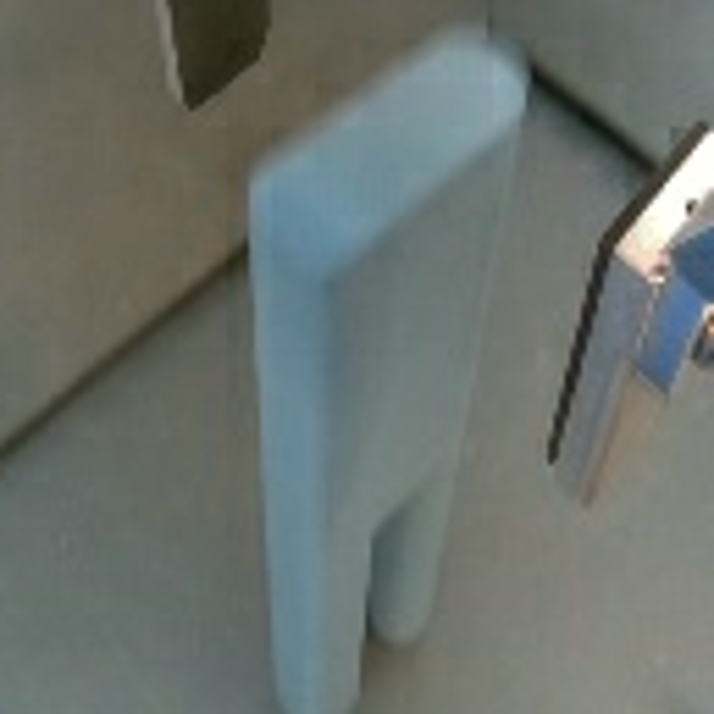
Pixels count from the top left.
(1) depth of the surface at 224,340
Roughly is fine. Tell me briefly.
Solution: Estimated at 314 mm.
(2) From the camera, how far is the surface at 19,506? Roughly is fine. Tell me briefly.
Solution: Around 278 mm.
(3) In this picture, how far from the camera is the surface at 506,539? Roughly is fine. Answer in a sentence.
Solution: It's about 280 mm away.
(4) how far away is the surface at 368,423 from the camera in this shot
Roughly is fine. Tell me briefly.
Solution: 164 mm, roughly.
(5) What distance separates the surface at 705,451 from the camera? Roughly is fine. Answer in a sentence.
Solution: Its depth is about 300 mm.
